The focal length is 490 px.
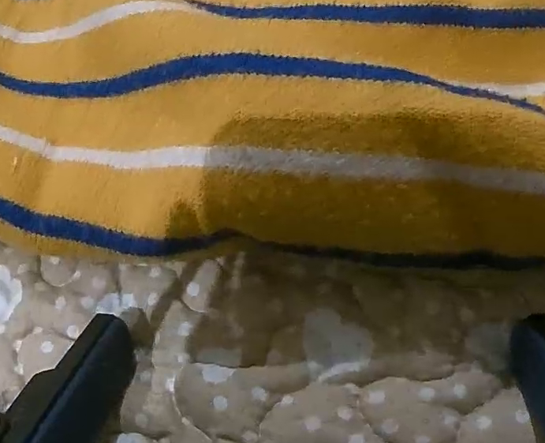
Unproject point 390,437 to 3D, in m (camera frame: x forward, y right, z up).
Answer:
(0.094, 0.024, -0.047)

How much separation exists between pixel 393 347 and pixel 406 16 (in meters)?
0.083

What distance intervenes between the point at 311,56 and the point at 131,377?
0.280 feet

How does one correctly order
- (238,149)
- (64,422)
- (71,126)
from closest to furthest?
(64,422) < (238,149) < (71,126)

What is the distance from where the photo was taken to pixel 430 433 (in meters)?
0.093

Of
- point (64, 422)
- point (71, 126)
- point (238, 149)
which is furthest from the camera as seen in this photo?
point (71, 126)

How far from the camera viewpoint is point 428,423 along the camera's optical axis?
0.095m

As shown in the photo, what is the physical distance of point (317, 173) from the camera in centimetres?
9.4

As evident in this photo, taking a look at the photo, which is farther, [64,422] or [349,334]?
[349,334]

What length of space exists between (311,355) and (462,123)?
6.0cm

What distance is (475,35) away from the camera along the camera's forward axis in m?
0.110

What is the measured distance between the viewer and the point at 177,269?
0.120 metres

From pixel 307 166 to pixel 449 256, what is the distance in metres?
0.036

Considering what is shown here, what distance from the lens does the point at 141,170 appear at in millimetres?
110

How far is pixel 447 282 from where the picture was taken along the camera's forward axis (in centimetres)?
10.9

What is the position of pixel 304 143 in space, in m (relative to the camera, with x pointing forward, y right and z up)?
(0.095, 0.006, 0.015)

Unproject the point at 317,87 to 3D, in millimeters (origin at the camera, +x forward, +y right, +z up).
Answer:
(98, 9, 28)

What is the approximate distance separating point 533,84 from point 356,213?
63 millimetres

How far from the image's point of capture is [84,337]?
0.329 feet

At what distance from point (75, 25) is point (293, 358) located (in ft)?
0.369

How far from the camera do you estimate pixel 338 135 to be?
94mm

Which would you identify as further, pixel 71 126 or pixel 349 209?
pixel 71 126

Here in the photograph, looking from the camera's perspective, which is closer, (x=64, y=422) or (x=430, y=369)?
(x=64, y=422)
